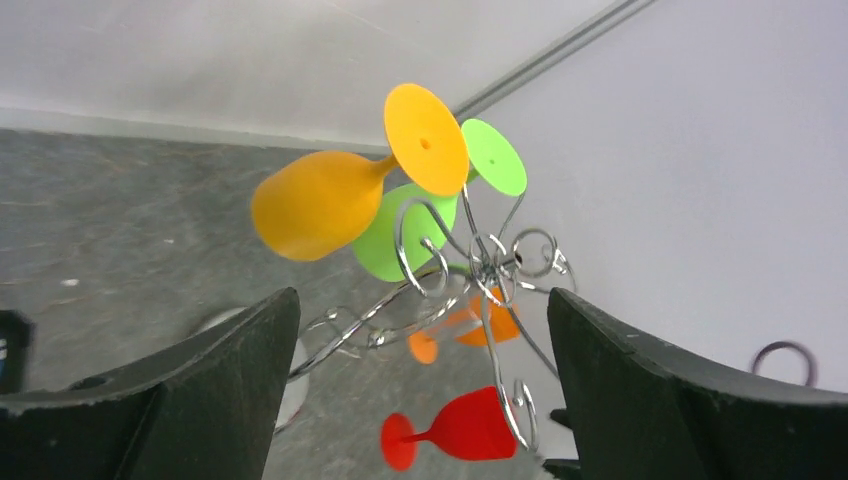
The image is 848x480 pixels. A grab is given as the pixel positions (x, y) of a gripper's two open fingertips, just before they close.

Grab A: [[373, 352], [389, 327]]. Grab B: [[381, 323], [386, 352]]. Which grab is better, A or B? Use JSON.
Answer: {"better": "B", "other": "slips"}

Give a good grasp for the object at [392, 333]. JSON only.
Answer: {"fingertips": [[379, 325], [385, 352]]}

